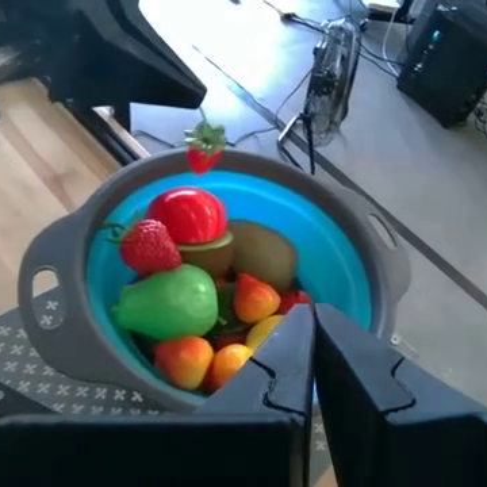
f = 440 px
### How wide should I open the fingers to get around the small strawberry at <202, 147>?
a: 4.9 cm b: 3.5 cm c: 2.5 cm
c

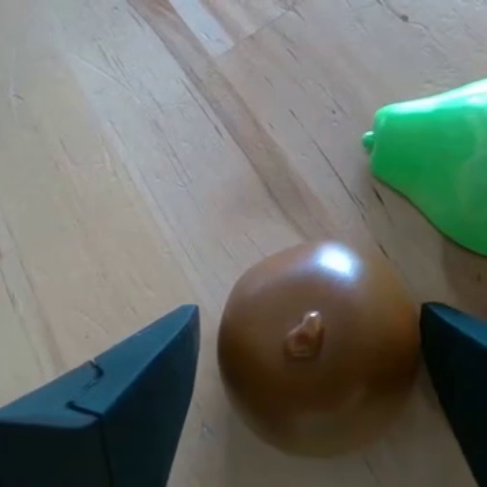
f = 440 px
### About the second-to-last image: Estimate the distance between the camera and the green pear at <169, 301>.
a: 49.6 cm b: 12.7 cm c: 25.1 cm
c

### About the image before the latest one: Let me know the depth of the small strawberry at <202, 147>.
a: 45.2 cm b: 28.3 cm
b

